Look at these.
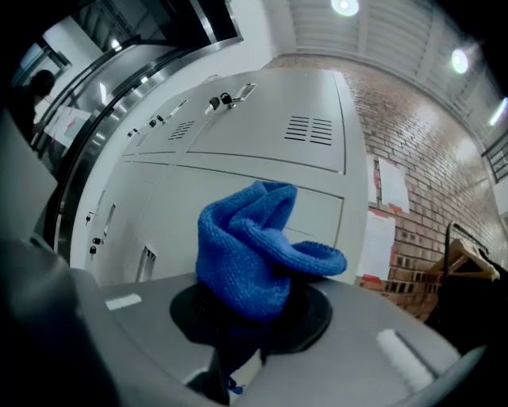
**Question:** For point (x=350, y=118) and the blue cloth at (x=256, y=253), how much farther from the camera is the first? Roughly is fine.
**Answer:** ~0.08 meters

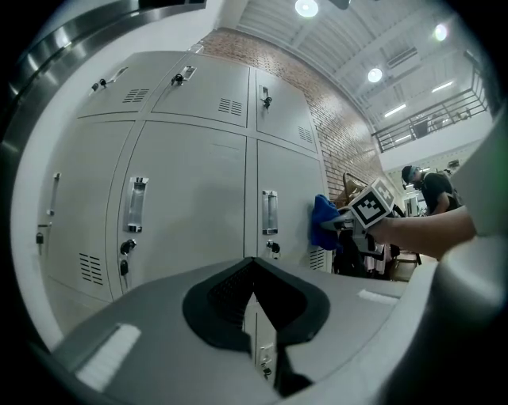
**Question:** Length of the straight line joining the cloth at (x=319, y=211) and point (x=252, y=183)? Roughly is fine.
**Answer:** ~0.20 meters

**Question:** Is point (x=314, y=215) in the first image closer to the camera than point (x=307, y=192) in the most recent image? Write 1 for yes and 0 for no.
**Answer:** 1

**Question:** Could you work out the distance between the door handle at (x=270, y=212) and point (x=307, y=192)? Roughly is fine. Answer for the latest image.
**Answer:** ~0.15 meters

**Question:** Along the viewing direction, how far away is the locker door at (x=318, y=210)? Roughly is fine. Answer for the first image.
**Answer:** ~0.11 meters

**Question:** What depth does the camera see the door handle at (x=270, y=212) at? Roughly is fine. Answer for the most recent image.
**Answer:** ~0.29 meters

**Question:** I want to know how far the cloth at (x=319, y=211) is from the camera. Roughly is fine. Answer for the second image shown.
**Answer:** ~0.31 meters

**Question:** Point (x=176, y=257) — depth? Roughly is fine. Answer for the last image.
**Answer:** ~0.19 meters

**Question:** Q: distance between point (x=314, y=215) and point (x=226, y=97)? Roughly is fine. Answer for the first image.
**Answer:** ~0.28 meters

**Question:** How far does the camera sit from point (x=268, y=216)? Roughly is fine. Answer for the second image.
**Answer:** ~0.28 meters

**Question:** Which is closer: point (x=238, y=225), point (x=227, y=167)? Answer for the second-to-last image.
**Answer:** point (x=238, y=225)

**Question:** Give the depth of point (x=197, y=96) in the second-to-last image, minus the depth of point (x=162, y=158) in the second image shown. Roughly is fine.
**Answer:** 0.13 meters

